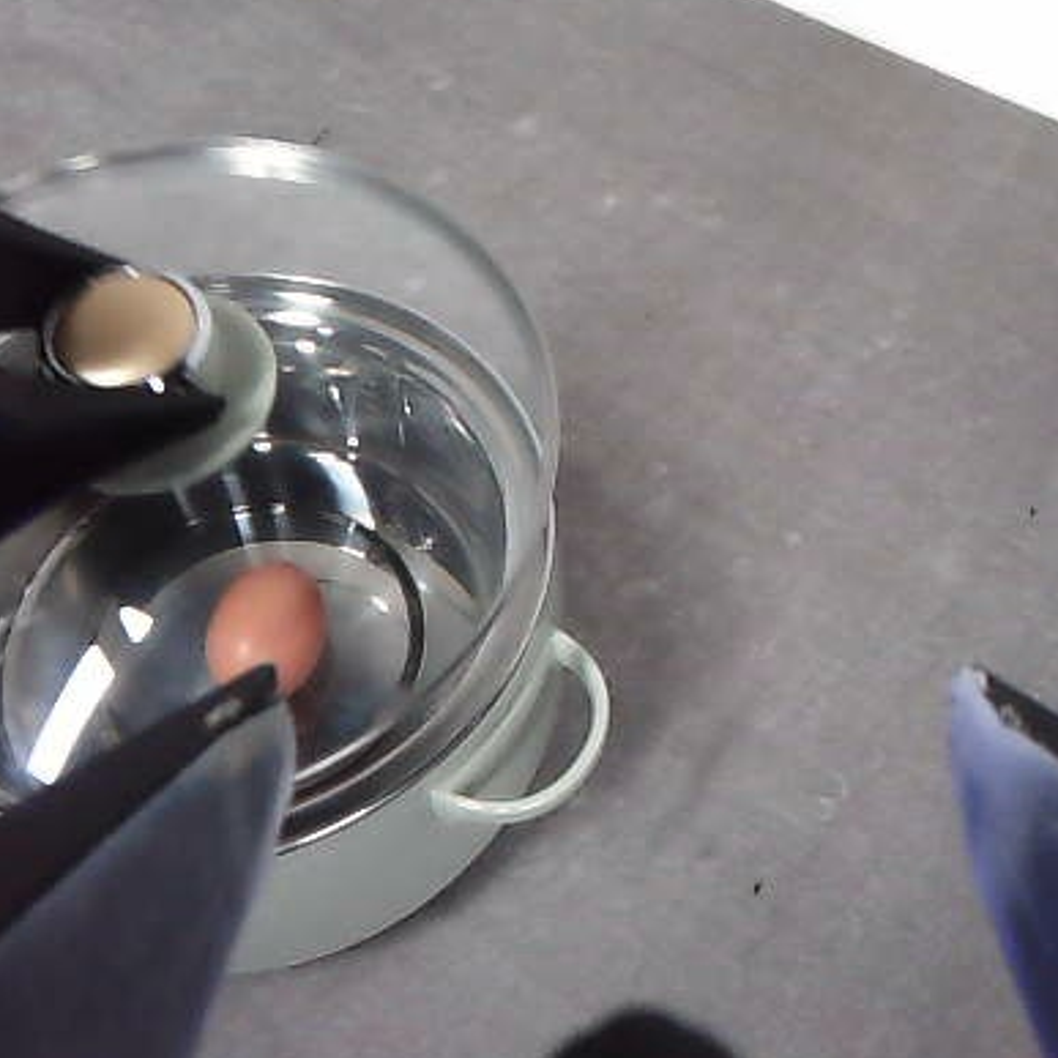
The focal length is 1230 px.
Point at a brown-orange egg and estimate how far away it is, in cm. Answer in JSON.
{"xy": [269, 621], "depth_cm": 45.8}
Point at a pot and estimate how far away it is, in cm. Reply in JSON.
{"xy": [386, 887], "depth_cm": 43.0}
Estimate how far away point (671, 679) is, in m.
0.549
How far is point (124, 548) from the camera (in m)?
0.517
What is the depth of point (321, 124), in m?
0.737
